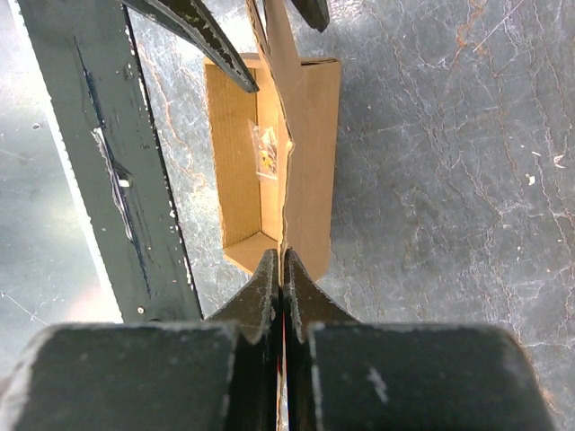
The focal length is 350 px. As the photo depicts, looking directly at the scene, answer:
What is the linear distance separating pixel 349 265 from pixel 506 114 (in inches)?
7.74

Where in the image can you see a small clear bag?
(267, 153)

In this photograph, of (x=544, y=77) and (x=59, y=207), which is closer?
(x=544, y=77)

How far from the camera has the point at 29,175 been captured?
419mm

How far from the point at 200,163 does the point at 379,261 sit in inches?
8.33

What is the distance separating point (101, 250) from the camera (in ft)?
1.407

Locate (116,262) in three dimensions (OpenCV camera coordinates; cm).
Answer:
(-20.8, 5.7, 42.9)

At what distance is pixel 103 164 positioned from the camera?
39.2 centimetres

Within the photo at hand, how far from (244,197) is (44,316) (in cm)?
36.6

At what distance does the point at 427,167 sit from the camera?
322mm

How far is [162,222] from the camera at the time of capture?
0.400 meters

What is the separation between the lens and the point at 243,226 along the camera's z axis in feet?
1.167

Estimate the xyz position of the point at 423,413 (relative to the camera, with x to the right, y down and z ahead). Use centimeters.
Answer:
(1.2, 1.7, 2.9)

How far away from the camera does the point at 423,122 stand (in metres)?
0.311

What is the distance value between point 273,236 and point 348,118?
137 millimetres

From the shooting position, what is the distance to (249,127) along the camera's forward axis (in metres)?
0.311

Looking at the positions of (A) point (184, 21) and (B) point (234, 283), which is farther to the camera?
(B) point (234, 283)

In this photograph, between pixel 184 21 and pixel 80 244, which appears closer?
pixel 184 21
